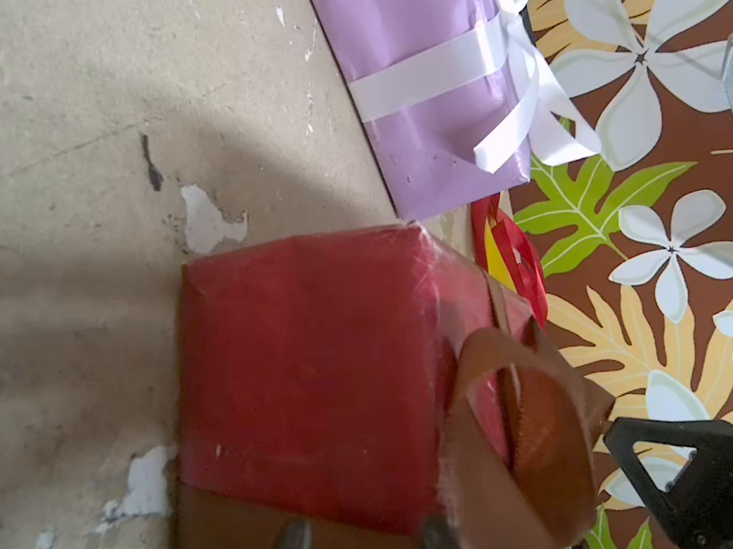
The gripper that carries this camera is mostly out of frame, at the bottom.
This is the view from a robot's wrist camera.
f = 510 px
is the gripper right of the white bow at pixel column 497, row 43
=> no
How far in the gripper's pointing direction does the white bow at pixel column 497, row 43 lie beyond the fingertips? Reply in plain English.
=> The white bow at pixel column 497, row 43 lies ahead of the gripper tips, along the gripper axis, by 21 centimeters.
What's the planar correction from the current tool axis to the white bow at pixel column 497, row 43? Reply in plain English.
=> The in-plane displacement from the gripper axis to the white bow at pixel column 497, row 43 amounts to 6 centimeters to the right and 6 centimeters up.
